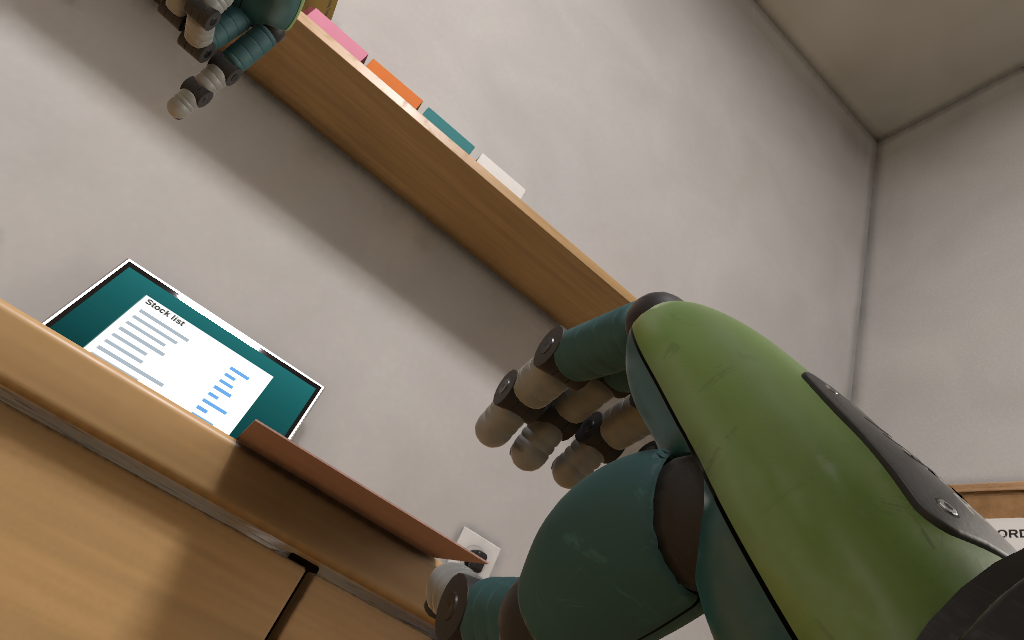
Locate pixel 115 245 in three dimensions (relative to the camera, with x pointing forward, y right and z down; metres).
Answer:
(0.839, -0.588, -0.111)

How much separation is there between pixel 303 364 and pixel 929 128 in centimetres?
253.3

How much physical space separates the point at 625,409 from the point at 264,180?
0.959 metres

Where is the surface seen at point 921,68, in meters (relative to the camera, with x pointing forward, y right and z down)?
(2.178, 1.579, -0.969)

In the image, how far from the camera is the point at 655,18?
181.3 centimetres

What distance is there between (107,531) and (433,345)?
848 mm

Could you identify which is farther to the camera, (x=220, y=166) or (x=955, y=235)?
(x=955, y=235)

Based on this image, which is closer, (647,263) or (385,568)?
(385,568)

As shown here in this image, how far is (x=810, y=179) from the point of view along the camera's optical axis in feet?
6.688

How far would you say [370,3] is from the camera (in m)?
1.225

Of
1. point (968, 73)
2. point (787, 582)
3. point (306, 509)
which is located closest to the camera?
point (787, 582)

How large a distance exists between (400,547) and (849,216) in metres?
2.325

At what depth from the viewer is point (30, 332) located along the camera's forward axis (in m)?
0.212

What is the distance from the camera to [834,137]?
7.377 ft

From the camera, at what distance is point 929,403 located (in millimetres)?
1540

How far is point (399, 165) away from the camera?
104.6 cm

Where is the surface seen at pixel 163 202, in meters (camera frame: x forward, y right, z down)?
(0.890, -0.549, -0.185)

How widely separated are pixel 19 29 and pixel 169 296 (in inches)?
19.11

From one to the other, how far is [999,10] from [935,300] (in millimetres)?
1106

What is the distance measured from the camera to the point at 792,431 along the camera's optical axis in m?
0.087

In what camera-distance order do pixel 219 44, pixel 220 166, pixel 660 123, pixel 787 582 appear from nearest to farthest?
pixel 787 582 < pixel 219 44 < pixel 220 166 < pixel 660 123

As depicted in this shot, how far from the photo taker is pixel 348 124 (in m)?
1.017

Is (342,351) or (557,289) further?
(557,289)
